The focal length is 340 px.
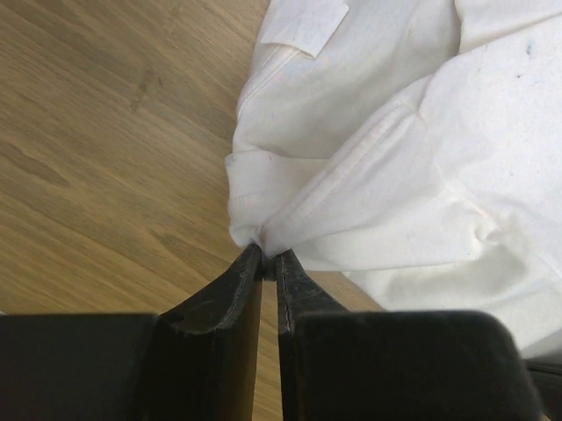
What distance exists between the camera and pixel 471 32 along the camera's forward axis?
149 millimetres

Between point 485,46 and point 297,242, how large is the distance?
0.396ft

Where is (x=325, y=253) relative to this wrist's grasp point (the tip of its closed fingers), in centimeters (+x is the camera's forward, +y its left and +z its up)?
(2.6, -2.7, -0.3)

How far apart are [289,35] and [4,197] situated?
0.169 m

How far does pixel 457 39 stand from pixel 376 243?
0.102 meters

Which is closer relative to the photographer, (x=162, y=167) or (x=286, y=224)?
(x=286, y=224)

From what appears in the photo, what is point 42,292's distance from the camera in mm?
202

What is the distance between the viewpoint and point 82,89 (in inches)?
6.37

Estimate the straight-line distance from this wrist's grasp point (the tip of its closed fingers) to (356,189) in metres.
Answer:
0.048

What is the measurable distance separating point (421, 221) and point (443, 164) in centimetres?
3.0

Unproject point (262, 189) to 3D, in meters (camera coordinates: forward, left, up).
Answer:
(0.162, 0.010, 0.012)

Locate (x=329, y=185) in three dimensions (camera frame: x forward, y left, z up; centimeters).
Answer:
(15.0, -2.0, 1.3)

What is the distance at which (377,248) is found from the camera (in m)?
0.176

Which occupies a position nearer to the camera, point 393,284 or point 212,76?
point 212,76

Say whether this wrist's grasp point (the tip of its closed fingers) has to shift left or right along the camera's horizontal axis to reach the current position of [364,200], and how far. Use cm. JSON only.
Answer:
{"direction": "right", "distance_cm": 4.4}

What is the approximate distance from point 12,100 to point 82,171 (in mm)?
44

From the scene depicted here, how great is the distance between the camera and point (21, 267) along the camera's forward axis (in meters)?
0.196

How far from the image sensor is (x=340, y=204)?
15.5 cm

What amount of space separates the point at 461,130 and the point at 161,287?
0.181 metres

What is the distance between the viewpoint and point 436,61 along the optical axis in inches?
6.27

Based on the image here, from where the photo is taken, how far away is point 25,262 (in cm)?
19.5

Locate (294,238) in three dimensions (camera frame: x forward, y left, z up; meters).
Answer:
(0.148, -0.005, -0.010)

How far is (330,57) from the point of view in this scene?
15.4 cm

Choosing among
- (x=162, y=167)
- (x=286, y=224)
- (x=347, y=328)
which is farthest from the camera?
(x=162, y=167)

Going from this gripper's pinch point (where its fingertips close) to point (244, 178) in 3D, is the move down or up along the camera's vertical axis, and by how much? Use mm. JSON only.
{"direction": "up", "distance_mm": 34}

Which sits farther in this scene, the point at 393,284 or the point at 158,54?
the point at 393,284

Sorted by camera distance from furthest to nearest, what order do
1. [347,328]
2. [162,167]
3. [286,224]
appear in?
1. [162,167]
2. [286,224]
3. [347,328]
